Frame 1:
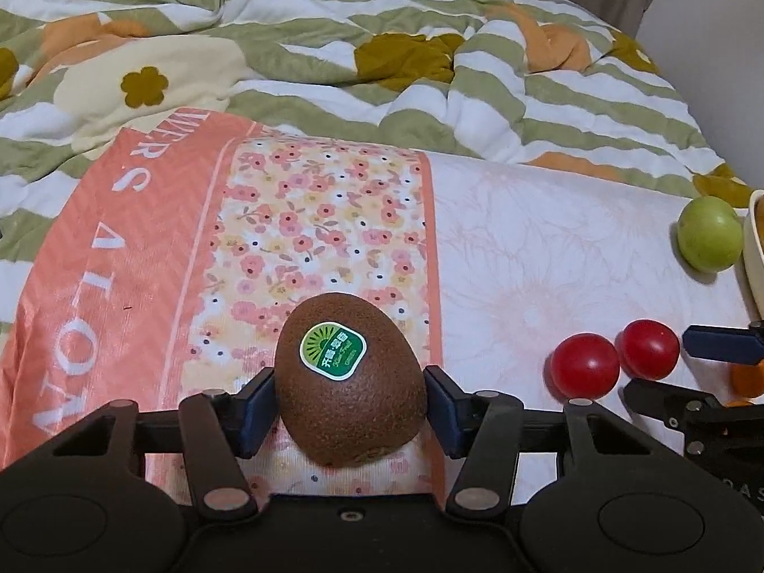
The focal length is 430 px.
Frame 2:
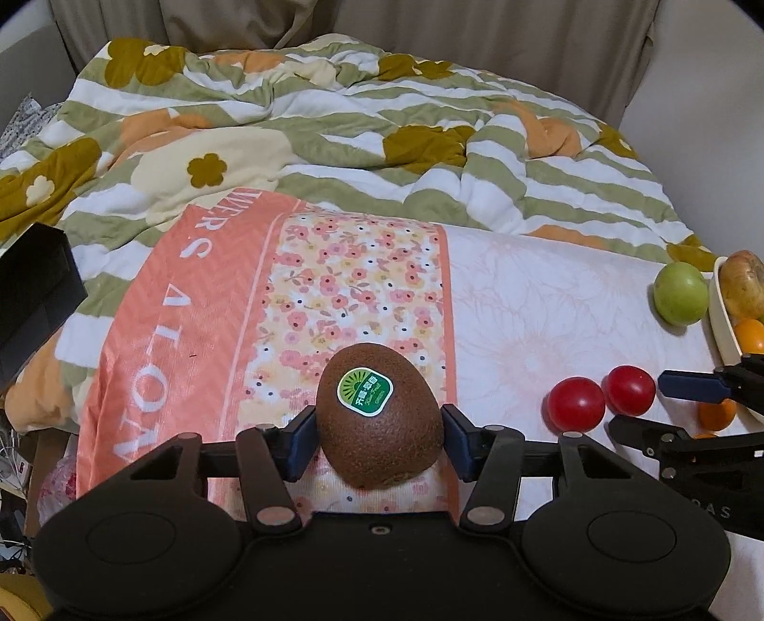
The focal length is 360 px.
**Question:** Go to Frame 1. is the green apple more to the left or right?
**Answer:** right

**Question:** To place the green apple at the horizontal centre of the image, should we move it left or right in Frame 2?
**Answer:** left

